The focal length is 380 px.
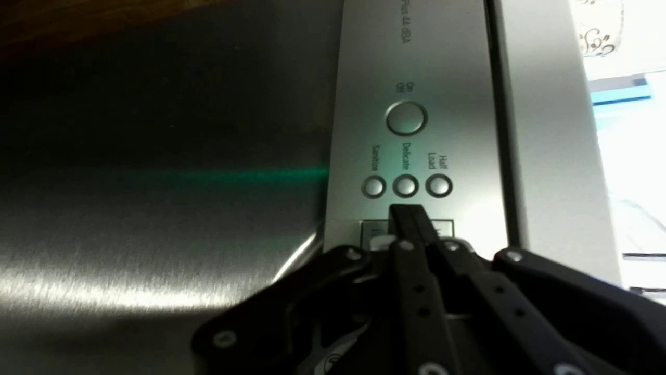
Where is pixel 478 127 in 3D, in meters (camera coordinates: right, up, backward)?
(0.077, 0.033, -0.206)

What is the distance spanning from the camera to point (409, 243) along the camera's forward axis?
129 mm

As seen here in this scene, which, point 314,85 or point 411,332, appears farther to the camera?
point 314,85

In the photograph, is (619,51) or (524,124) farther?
(619,51)

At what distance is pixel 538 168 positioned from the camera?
0.197m

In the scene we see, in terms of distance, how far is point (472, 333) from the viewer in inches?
3.53

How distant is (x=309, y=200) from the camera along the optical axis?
0.719 feet

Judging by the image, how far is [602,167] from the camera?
7.42 inches

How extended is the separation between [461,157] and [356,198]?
0.060 m

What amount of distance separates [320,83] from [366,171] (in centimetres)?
7.6

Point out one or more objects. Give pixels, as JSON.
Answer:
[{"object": "framed display", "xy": [445, 227]}]

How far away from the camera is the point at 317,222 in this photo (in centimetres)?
21.5

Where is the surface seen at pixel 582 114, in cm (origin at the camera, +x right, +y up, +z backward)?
(12.9, 3.9, -20.0)

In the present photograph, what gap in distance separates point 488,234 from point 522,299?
3.81 inches

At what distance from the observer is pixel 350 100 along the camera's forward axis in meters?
0.228

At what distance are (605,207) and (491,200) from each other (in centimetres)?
5.2

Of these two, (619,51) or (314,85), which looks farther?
(619,51)

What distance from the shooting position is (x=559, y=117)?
0.202 m
